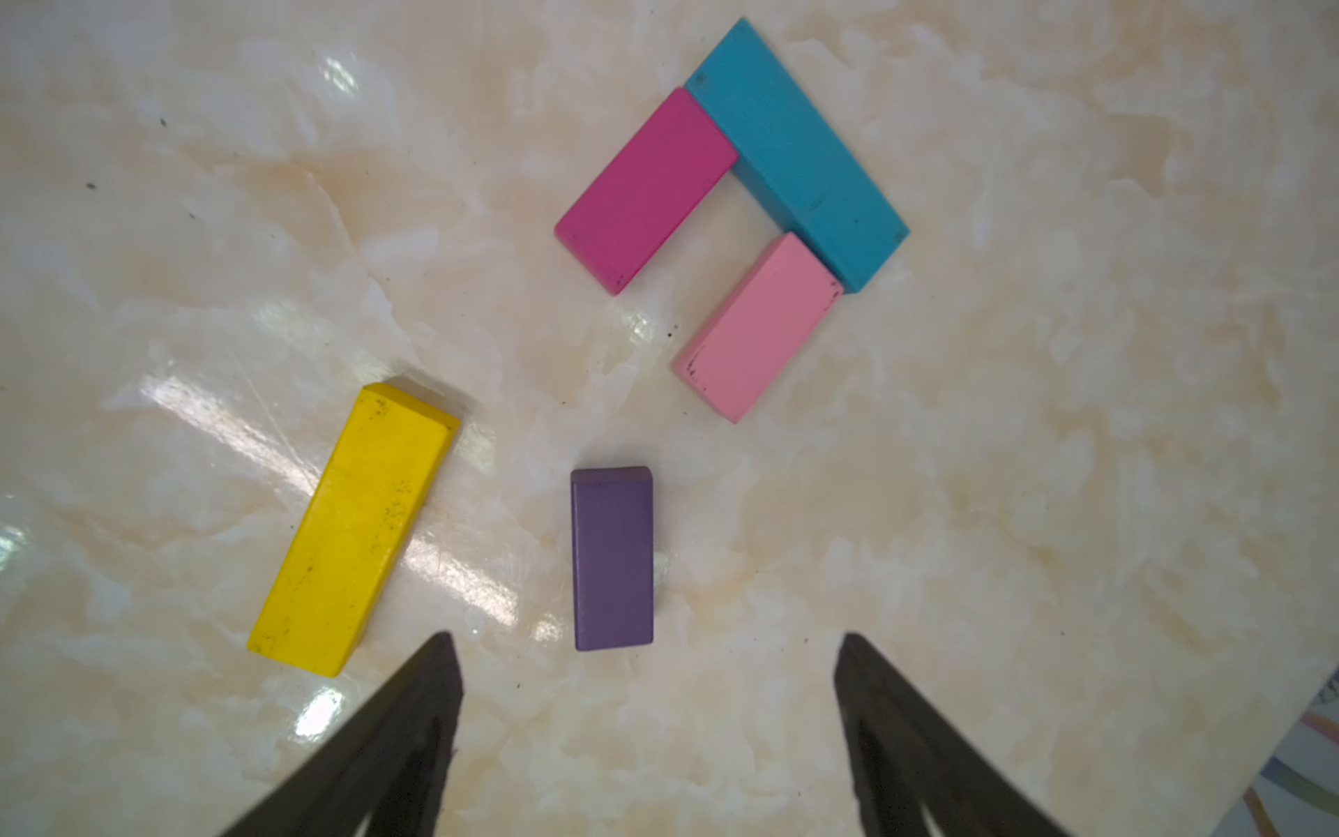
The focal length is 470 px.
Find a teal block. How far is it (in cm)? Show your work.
Location: (797, 167)
Edge pixels: (708, 55), (876, 270)
Span in the image = sqrt((876 - 708)^2 + (270 - 55)^2) = 273 px
Physical span: about 9.0 cm
Depth = focal length * physical span / span in the image = 470 * 9.0 / 273 = 15.5 cm
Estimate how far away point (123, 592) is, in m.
0.158
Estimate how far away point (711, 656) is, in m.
0.196
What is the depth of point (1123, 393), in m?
0.215
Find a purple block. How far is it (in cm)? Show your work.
Location: (611, 492)
Edge pixels: (572, 559), (652, 557)
Span in the image = sqrt((652 - 572)^2 + (559 - 557)^2) = 80 px
Physical span: about 2.8 cm
Depth = focal length * physical span / span in the image = 470 * 2.8 / 80 = 16.4 cm
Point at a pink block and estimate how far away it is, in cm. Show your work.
Location: (676, 158)
Edge pixels: (583, 264), (710, 119)
Span in the image = sqrt((710 - 583)^2 + (264 - 119)^2) = 193 px
Physical span: about 6.2 cm
Depth = focal length * physical span / span in the image = 470 * 6.2 / 193 = 15.1 cm
